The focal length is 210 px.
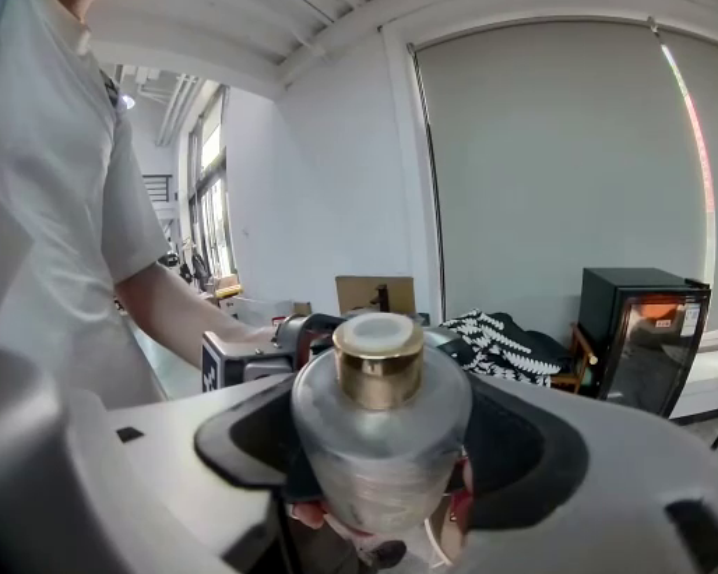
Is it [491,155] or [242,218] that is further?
[242,218]

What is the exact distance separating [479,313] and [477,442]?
895mm

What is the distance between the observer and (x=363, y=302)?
1426 mm

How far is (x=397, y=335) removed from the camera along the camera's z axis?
0.215 ft

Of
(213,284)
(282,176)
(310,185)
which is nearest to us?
(310,185)

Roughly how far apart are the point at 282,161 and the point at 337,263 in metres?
1.088

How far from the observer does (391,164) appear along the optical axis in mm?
1115

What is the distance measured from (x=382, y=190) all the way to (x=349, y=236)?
379 millimetres

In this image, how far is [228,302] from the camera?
2.496 m

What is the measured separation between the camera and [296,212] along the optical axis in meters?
1.685

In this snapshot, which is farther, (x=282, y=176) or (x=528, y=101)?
(x=282, y=176)

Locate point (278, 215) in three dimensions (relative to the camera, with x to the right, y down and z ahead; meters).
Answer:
(-0.746, -0.644, 1.839)

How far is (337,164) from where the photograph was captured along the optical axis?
1.344 meters

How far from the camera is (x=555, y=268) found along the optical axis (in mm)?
892

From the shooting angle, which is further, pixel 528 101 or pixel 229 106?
pixel 229 106

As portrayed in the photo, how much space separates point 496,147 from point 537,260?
2.308 feet

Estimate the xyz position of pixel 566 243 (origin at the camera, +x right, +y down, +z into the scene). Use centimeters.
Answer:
(112.4, -22.3, 82.6)

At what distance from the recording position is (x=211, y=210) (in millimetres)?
3670

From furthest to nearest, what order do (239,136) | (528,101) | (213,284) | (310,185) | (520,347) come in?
(213,284) → (239,136) → (310,185) → (528,101) → (520,347)

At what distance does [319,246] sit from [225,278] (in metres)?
2.007

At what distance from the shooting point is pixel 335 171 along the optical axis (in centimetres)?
136.3

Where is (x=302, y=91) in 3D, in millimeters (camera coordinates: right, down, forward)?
(-527, -1649, 1377)

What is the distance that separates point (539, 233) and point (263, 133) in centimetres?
251.5
